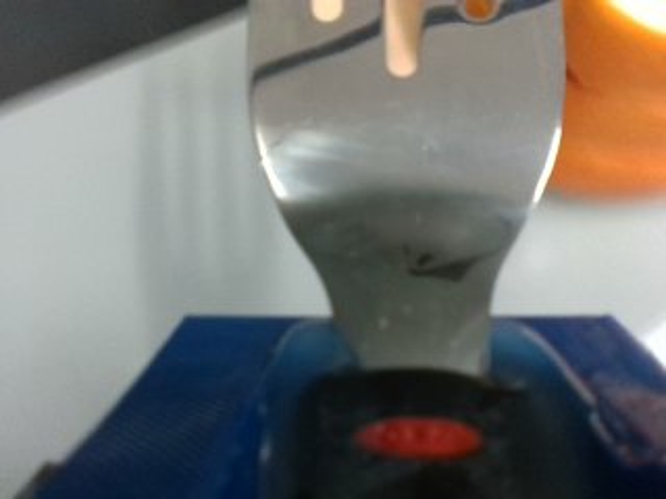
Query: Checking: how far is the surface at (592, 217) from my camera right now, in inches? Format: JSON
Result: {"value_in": 7.8}
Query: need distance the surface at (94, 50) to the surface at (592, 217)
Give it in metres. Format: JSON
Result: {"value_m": 0.359}
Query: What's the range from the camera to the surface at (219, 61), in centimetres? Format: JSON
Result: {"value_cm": 21.6}
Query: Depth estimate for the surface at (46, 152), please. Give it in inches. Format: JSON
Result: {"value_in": 7.8}
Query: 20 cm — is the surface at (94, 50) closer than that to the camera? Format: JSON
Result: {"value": false}
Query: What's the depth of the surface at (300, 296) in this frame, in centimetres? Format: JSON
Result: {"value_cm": 18.4}
